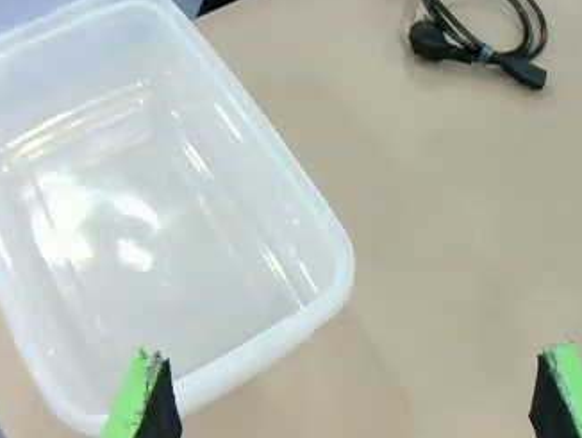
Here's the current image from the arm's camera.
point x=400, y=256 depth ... 52.7 centimetres
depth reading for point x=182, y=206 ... 54.2 centimetres
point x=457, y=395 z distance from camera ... 46.9 centimetres
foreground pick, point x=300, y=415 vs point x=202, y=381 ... point x=202, y=381
